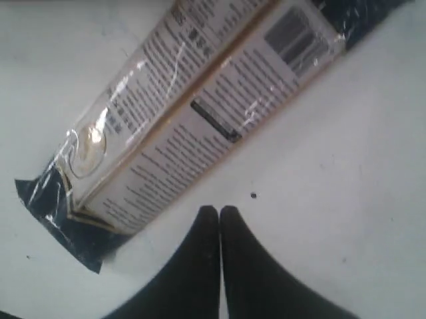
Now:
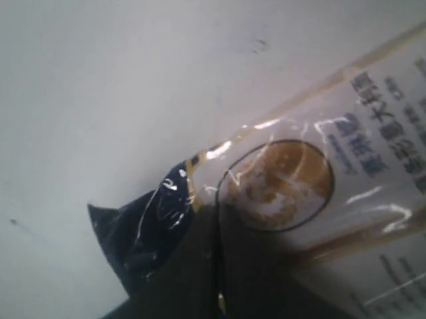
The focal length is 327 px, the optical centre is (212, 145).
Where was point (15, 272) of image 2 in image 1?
[48, 285]
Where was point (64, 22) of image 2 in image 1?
[30, 137]
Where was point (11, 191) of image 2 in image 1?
[32, 235]
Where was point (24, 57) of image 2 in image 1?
[16, 160]
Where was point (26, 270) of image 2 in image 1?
[54, 281]
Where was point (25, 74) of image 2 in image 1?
[19, 169]
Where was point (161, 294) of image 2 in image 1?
on the gripper
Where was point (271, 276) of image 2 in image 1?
on the gripper
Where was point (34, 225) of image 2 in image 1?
[49, 251]
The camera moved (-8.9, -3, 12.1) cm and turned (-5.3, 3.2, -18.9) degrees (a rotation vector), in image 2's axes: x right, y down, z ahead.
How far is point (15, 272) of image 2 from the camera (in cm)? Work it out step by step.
Match in image 1: (48, 285)
Lens distortion: small
Corrected for the turn = (48, 285) rotated by (5.3, -3.2, 18.9) degrees = (-3, 192)
Parallax in y = 192 - 272 = -80 px
Pixels from centre = 192 - 145 = 47 px
Depth = (focal length · move down - pixels from centre · move ahead) / parallax = (327 · (-3) - 47 · 12.1) / (-80) = (-981 - 568.7) / (-80) = -1549.7 / (-80) = 19.4 cm
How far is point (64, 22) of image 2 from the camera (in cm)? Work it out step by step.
Match in image 1: (30, 137)
Lens distortion: small
Corrected for the turn = (30, 137) rotated by (5.3, -3.2, 18.9) degrees = (21, 42)
Parallax in x = 21 - 64 = -43 px
Pixels from centre = 21 - 212 = -191 px
Depth = (focal length · move right - pixels from centre · move ahead) / parallax = (327 · (-8.9) - (-191) · 12.1) / (-43) = (-2910.3 - (-2311.1)) / (-43) = -599.2 / (-43) = 13.9 cm
